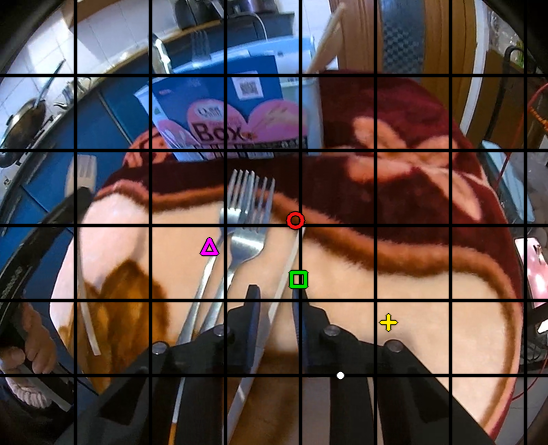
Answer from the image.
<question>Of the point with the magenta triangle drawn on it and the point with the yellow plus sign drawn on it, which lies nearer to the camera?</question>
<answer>The point with the yellow plus sign drawn on it.</answer>
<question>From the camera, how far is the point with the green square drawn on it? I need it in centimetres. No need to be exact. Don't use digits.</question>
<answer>Thirteen centimetres.</answer>
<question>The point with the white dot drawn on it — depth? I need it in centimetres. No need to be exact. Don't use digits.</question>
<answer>Six centimetres.</answer>
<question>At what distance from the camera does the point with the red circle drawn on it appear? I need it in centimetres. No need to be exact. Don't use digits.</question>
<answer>Sixteen centimetres.</answer>
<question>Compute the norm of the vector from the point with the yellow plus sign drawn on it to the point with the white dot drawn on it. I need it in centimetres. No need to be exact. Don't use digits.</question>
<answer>Seven centimetres.</answer>
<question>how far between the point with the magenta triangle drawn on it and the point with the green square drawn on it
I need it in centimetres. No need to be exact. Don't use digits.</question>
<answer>Seven centimetres.</answer>
